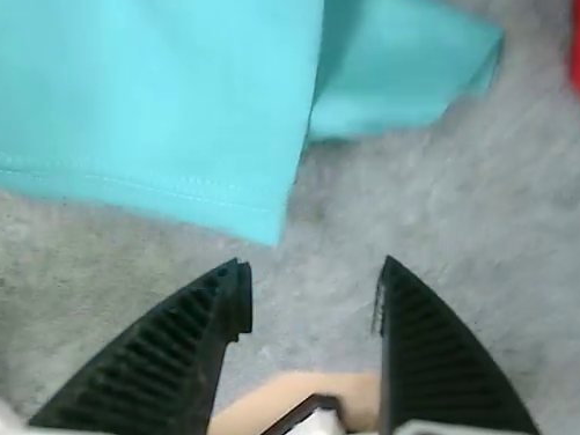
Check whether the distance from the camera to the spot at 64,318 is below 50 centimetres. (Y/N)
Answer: Y
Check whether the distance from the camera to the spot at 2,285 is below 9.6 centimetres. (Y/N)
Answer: N
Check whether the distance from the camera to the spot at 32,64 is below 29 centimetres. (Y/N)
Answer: Y
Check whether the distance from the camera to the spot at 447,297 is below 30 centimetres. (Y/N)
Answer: Y
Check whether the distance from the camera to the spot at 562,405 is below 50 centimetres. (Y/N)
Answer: Y
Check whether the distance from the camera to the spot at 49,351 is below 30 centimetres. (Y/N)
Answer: Y
